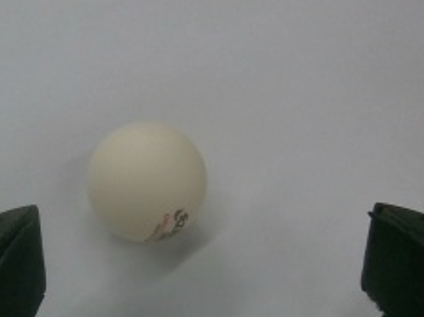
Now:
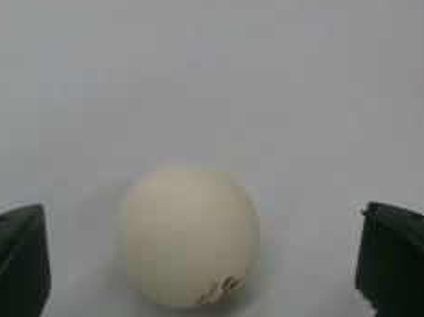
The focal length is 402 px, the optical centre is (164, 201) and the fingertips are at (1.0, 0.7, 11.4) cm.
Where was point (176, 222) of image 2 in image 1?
[134, 166]
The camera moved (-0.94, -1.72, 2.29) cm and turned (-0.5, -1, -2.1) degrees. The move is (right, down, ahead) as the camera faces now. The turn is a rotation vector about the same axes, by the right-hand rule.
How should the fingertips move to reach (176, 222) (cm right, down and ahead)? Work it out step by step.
Same point in image 1: (134, 166)
Lens distortion: small
Without the rotation = (134, 166) rotated by (0.5, 1, 2.1) degrees = (142, 162)
Shift in y = 162 - 222 = -60 px
Pixels from centre = 162 - 201 = -39 px
Depth = (focal length * move down - pixels from centre * move ahead) / shift = (402 * (-1.72) - (-39) * 2.29) / (-60) = (-691.44 - (-89.31)) / (-60) = -602.13 / (-60) = 10.0 cm
Right of the camera = (x - centre x) * depth / focal length = (176 - 164) * 10.0 / 402 = 0.3 cm
Down from the camera = (y - centre y) * depth / focal length = (222 - 201) * 10.0 / 402 = 0.5 cm
From the fingertips = (right, down, depth) - fingertips = (0.3, 0.5, 10.0) - (1.0, 0.7, 11.4) = (-0.7, -0.2, -1.4) cm
If I closed now, would that point be between the fingertips? yes
